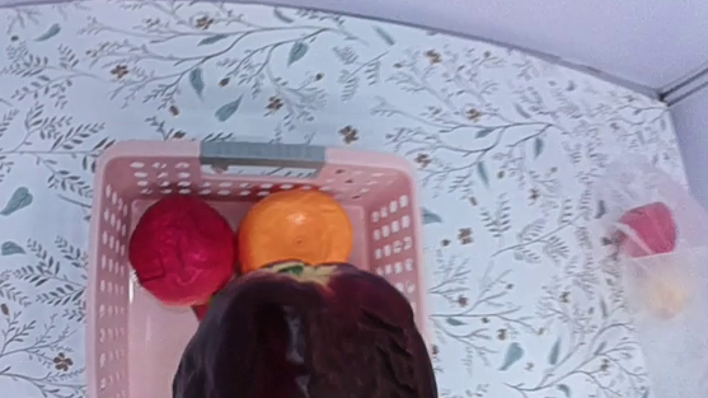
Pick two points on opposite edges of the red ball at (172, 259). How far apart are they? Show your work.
Actual size ~ 6.9 cm
Endpoints: (144, 288), (219, 214)
Size in the image = sqrt((219 - 144)**2 + (288 - 214)**2) = 105 px
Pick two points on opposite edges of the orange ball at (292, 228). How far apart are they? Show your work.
Actual size ~ 7.8 cm
Endpoints: (238, 234), (351, 223)
Size in the image = sqrt((351 - 238)**2 + (234 - 223)**2) = 114 px
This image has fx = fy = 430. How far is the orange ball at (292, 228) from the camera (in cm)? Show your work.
Depth = focal length * actual size / size in the image = 430 * 7.8 / 114 = 29.4 cm
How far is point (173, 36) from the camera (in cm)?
36.4
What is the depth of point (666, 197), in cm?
48.6
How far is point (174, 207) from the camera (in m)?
0.26
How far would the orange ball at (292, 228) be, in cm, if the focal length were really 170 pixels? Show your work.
Depth = focal length * actual size / size in the image = 170 * 7.8 / 114 = 11.6 cm
